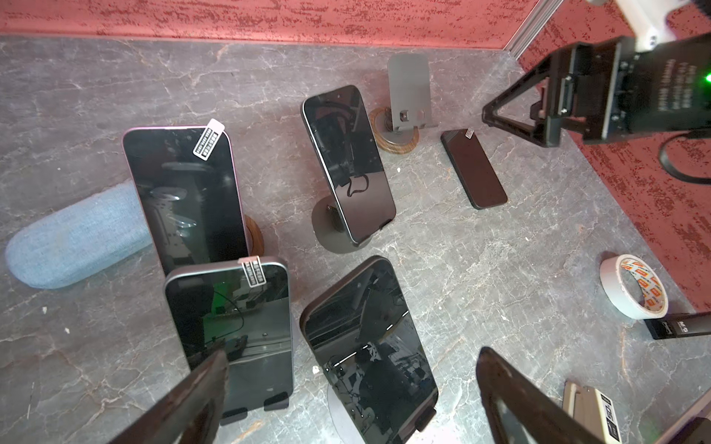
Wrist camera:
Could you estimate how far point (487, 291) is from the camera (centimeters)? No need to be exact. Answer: Approximately 35cm
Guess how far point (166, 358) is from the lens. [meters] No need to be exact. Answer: Approximately 0.24m
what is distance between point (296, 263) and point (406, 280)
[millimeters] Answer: Approximately 143mm
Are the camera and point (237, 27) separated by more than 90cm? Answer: No
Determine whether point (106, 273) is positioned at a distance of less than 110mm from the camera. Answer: No
